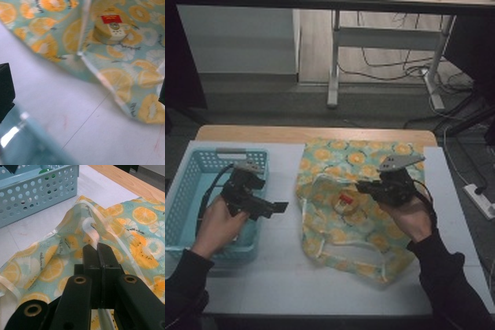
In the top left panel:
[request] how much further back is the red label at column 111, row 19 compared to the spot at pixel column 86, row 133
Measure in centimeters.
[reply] roughly 6.5 centimeters
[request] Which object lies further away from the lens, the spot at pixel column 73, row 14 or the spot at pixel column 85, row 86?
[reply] the spot at pixel column 85, row 86
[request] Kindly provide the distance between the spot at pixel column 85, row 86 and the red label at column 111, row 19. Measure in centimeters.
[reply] roughly 12.7 centimeters
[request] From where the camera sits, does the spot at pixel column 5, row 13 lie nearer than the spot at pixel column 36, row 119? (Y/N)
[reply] N
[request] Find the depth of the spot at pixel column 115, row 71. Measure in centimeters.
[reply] roughly 19.3 centimeters
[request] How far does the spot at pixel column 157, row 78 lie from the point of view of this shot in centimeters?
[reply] roughly 19.1 centimeters
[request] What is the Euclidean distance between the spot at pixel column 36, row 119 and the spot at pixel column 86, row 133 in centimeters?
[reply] roughly 6.6 centimeters
